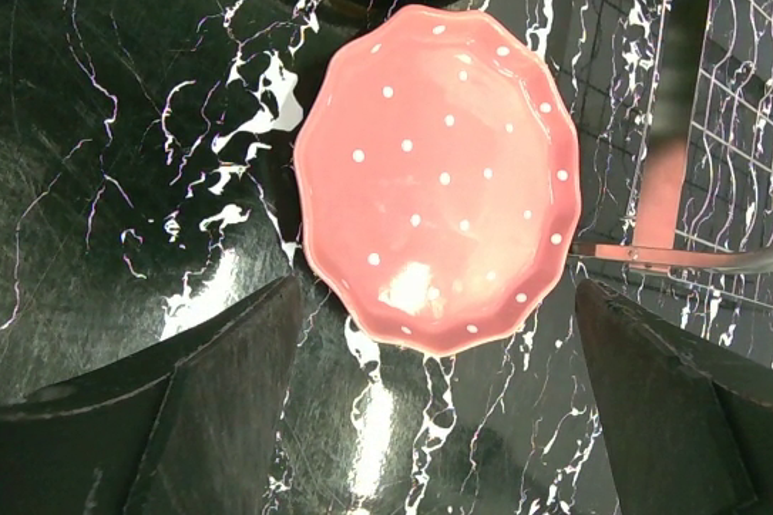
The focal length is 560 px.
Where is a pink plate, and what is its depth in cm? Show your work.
Position in the image: (439, 168)
Endpoints: (429, 9), (446, 354)
Apparent size = √((446 - 429)² + (354 - 9)²) = 345 px
True size ≈ 19.1 cm
Distance = focal length · true size / apparent size = 560 · 19.1 / 345 = 31.0 cm
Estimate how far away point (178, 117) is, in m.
0.252
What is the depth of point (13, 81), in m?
0.217
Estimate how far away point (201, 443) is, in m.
0.086
